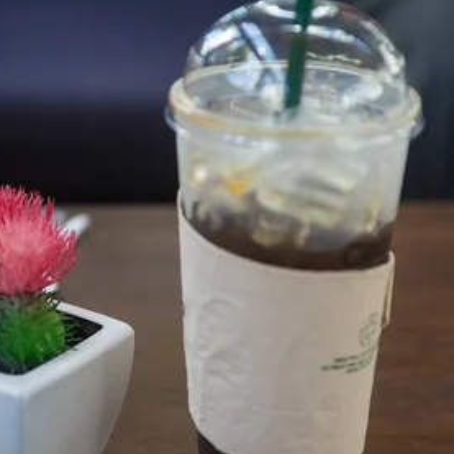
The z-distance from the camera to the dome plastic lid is 63.8 cm.
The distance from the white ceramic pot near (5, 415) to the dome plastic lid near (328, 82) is 16.5 cm.
